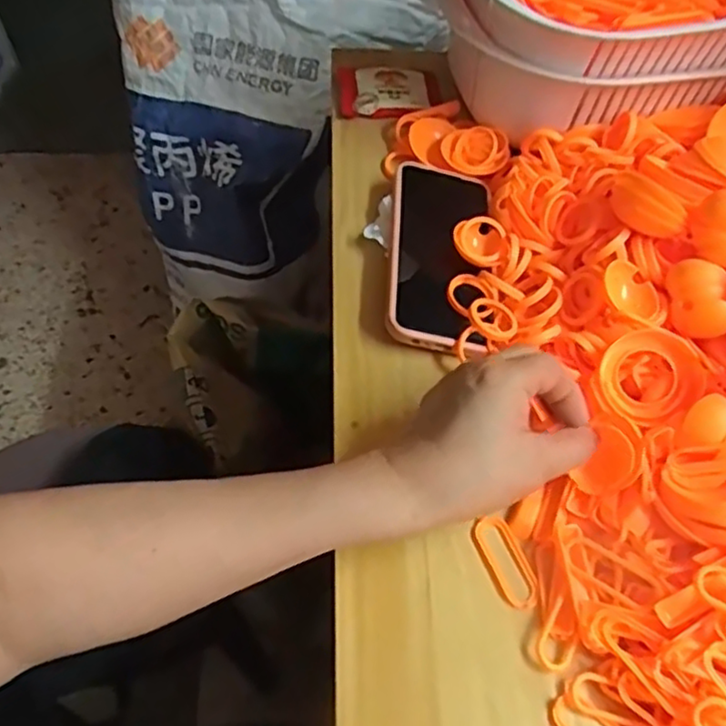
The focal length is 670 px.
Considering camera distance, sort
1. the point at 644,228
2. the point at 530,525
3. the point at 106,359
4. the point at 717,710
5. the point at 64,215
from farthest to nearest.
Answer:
the point at 64,215 → the point at 106,359 → the point at 644,228 → the point at 530,525 → the point at 717,710

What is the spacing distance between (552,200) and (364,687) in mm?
337

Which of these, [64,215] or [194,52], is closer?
[194,52]

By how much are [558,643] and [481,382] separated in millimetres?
148

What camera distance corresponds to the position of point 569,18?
442 mm

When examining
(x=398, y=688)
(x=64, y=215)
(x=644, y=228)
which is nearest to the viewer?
(x=398, y=688)

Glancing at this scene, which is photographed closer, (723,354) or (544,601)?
(544,601)

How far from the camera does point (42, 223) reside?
4.886 feet

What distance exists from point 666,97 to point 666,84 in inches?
0.50

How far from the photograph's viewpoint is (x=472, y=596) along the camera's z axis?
0.38 metres

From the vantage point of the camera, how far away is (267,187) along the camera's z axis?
0.92 m

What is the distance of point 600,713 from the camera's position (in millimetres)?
338

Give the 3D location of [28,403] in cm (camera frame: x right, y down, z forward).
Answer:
(-62.2, 7.5, 123.8)

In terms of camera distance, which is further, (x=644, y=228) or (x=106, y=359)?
(x=106, y=359)

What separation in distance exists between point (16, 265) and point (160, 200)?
0.60m

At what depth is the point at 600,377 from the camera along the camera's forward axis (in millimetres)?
400

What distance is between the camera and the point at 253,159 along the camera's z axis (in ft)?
2.96

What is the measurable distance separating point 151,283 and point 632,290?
1.15 meters

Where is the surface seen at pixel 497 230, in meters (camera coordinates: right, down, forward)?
(0.097, -0.096, 0.481)

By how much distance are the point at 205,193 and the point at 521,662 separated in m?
0.78

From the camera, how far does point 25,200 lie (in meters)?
1.52

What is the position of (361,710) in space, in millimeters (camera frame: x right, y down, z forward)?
(-1, 177, 339)

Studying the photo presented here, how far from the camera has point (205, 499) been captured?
1.061 feet
